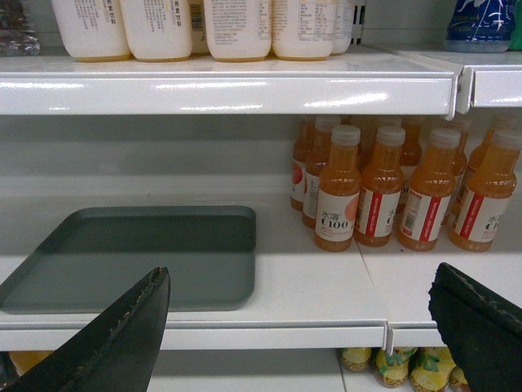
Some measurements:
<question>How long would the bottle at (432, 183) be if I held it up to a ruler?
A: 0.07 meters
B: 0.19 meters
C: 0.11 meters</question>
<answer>B</answer>
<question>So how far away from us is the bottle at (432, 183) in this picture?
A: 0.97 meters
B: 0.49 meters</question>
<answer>B</answer>
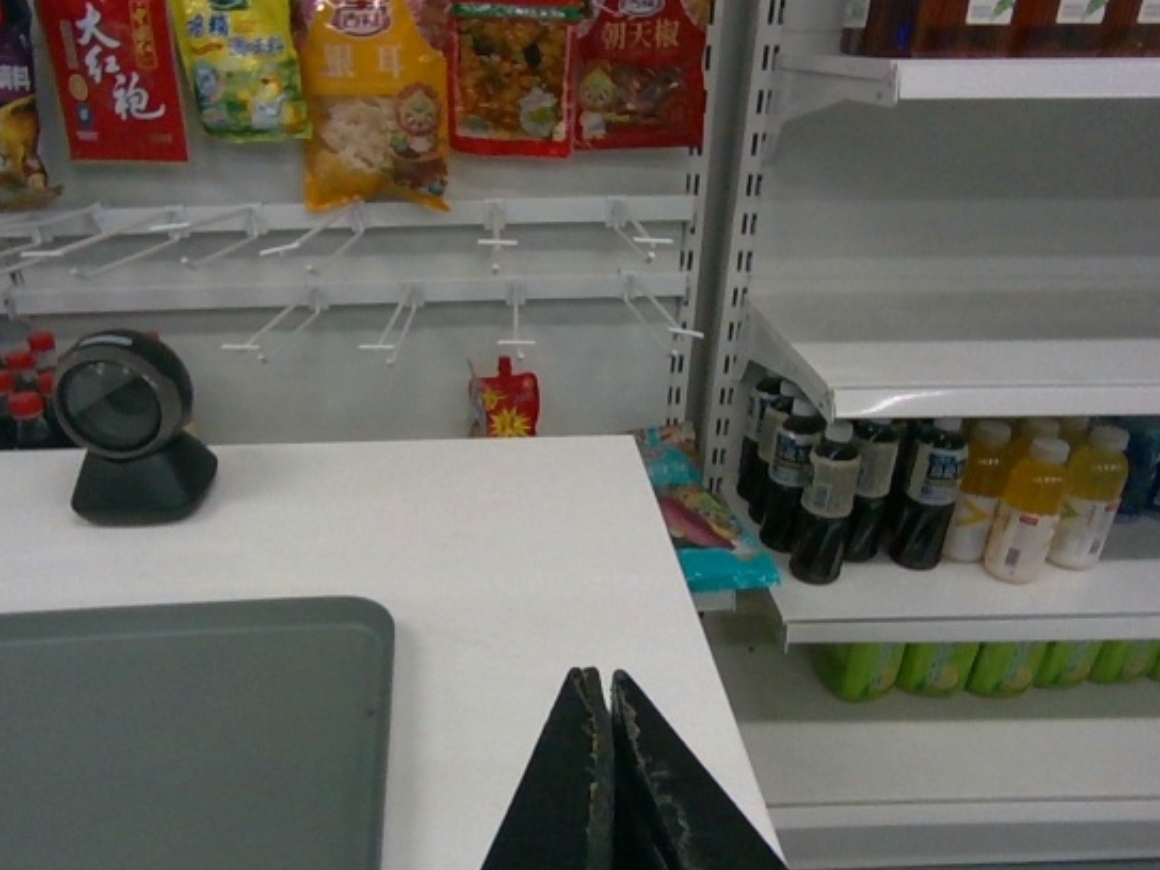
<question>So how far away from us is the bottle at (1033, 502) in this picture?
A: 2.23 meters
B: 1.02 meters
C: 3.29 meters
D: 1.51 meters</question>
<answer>B</answer>
